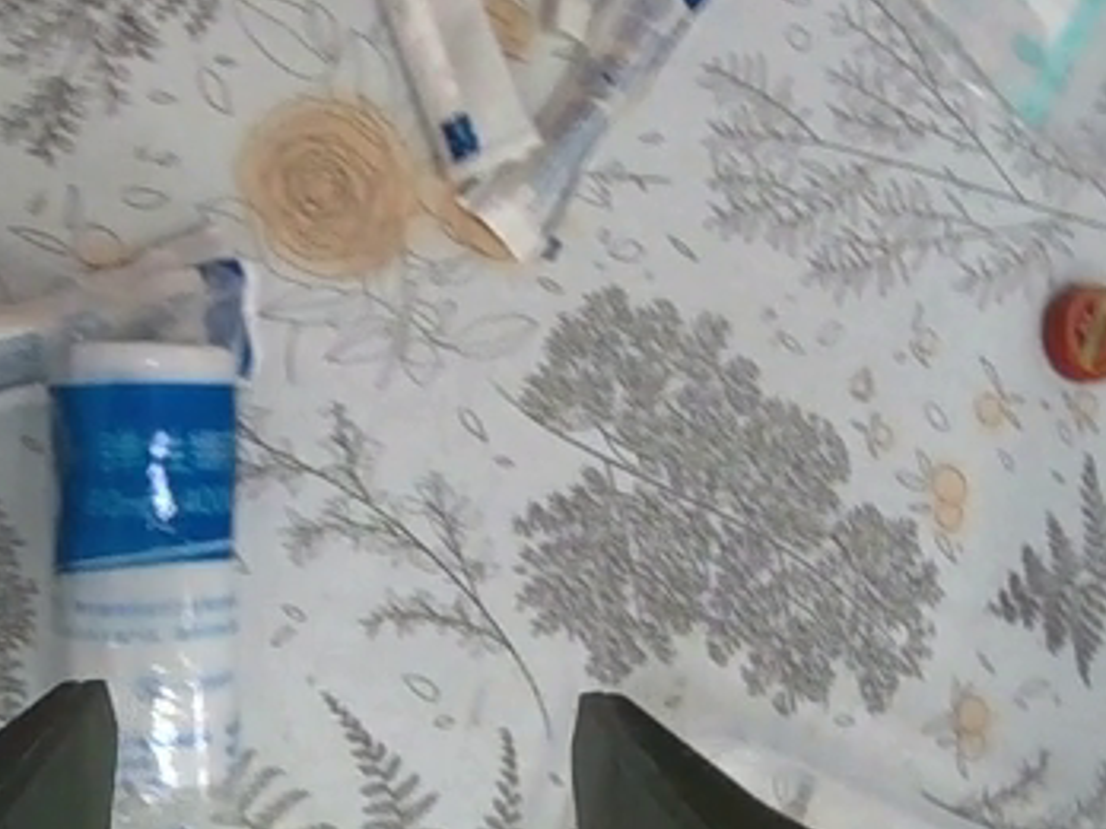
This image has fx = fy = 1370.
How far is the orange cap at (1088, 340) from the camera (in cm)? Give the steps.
Physical size ≈ 2.7 cm
Edge pixels: (1088, 281), (1088, 382)
Size in pixels = 382 - 281 = 101 px
Depth = focal length × physical size / size in pixels = 1370 × 2.7 / 101 = 36.6 cm
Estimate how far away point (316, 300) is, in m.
0.293
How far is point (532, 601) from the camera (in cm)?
31.0
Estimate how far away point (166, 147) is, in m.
0.281
